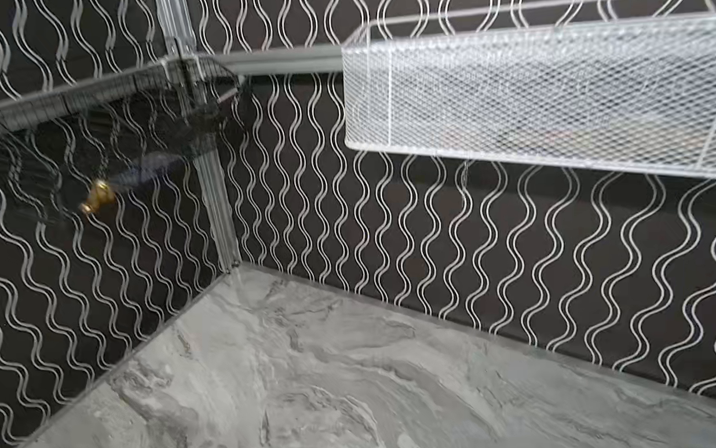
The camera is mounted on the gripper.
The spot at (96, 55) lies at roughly 565 millimeters from the camera.
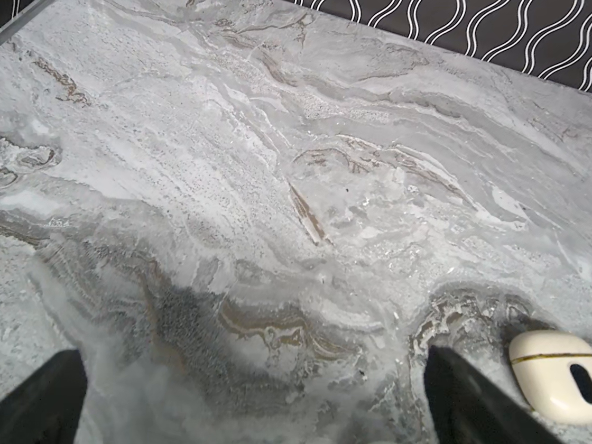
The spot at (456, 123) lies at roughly 374 millimeters from the camera.
